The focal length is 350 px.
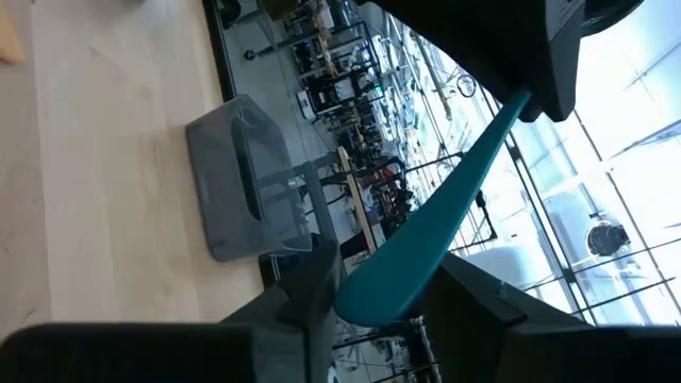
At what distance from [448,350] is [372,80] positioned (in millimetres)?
4470

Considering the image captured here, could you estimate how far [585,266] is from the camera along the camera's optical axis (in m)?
3.249

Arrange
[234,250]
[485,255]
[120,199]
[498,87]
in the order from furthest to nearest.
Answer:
[485,255] > [234,250] > [120,199] > [498,87]

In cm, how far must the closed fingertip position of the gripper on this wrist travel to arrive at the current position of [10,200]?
21.6

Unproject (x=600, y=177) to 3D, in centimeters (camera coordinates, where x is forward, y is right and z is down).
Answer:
(316.9, 239.0, -14.7)

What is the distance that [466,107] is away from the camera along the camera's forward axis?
4074 millimetres

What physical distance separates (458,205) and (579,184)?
399.2 cm

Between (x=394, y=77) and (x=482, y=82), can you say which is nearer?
(x=482, y=82)

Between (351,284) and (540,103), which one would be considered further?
(540,103)

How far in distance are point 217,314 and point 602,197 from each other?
150.61 inches

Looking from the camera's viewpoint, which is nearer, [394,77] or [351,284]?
[351,284]

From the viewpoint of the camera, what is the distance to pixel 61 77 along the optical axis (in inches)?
10.02

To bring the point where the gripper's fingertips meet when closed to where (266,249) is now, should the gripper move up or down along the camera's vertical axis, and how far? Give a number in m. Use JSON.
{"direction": "down", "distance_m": 0.042}

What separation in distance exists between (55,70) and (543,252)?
4.063m

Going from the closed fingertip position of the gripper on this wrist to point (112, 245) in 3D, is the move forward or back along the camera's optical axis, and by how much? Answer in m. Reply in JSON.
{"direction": "forward", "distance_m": 0.141}

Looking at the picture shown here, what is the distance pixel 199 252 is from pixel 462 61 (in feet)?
1.070

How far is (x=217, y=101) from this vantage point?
1.758ft

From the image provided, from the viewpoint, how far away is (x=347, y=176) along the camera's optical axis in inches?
109.93

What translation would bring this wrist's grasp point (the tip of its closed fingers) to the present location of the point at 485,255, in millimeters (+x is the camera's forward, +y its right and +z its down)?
(3491, 1482, 641)

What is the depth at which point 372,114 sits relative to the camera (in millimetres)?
4249

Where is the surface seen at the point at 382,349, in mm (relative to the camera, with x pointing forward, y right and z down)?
(3563, 406, 1625)

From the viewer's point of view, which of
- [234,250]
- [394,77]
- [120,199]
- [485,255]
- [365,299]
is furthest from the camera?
[394,77]

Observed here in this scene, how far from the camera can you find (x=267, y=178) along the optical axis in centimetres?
51.5

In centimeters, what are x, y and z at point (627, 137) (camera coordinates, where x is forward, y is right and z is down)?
(292.4, 243.6, -47.4)

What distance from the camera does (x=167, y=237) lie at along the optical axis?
0.314 metres

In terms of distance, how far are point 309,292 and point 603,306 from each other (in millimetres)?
4022

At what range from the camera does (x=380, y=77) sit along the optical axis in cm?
429.8
